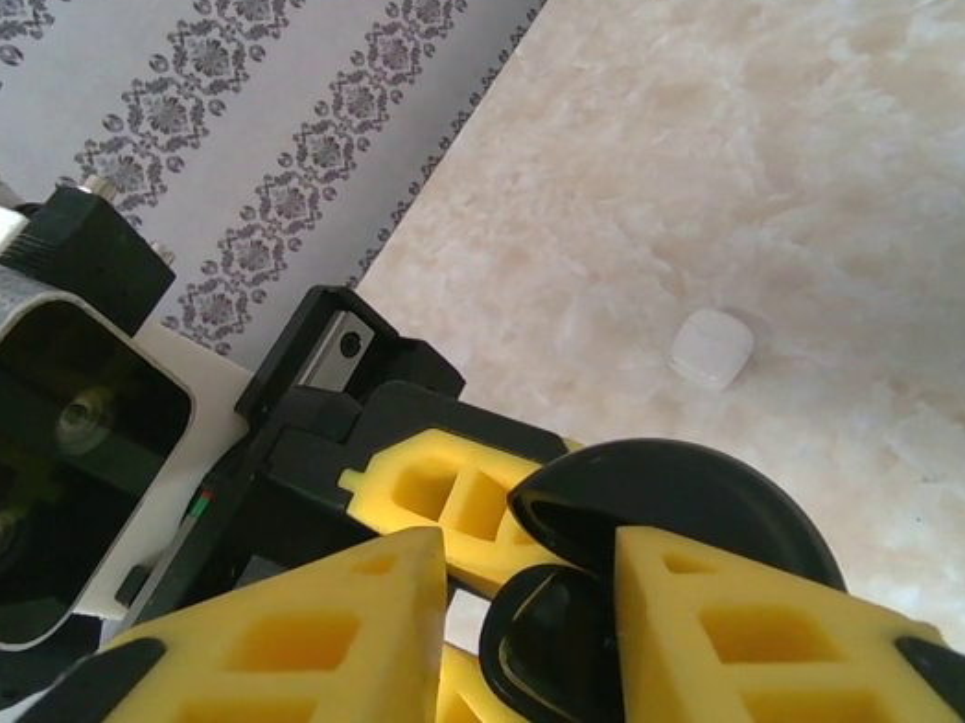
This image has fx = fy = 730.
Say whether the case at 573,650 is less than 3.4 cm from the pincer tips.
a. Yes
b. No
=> a.
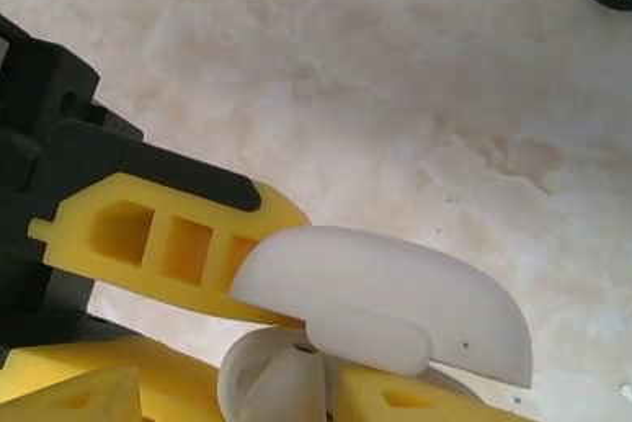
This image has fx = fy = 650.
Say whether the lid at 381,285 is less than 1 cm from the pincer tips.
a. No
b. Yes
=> a.
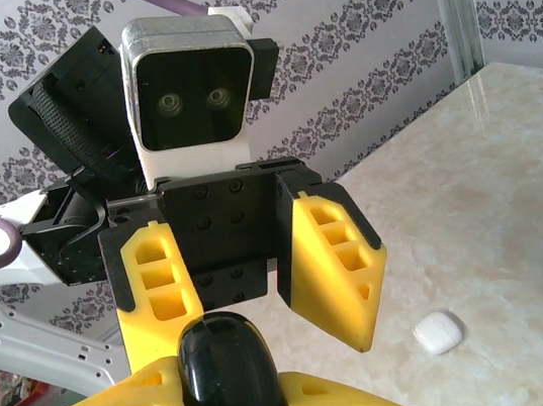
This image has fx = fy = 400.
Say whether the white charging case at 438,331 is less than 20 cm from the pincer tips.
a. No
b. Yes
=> a.
